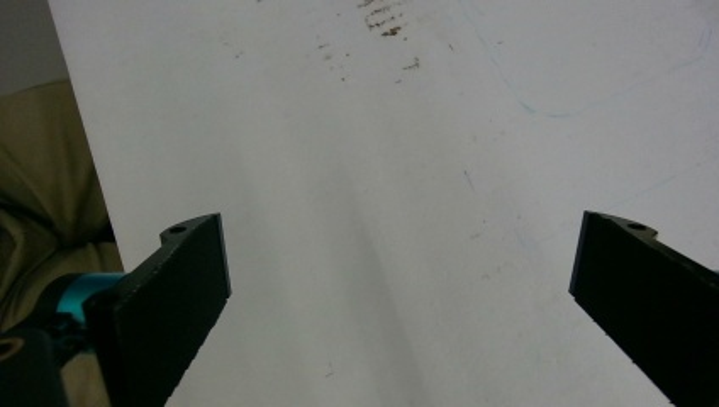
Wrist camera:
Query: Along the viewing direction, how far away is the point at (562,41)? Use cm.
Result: 28.6 cm.
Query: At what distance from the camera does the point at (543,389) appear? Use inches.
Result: 8.9 in.
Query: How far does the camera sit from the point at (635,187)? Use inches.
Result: 10.2 in.
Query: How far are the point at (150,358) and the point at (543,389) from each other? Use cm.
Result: 23.9 cm.
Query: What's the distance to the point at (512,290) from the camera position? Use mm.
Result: 240 mm.
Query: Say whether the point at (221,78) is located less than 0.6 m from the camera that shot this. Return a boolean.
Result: True
